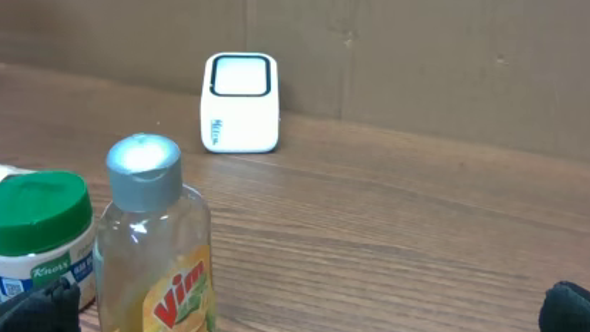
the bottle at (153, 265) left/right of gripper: left
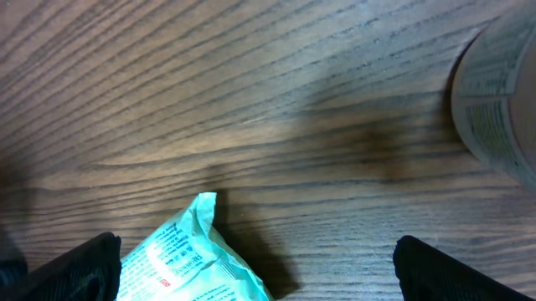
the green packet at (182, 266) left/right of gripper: left
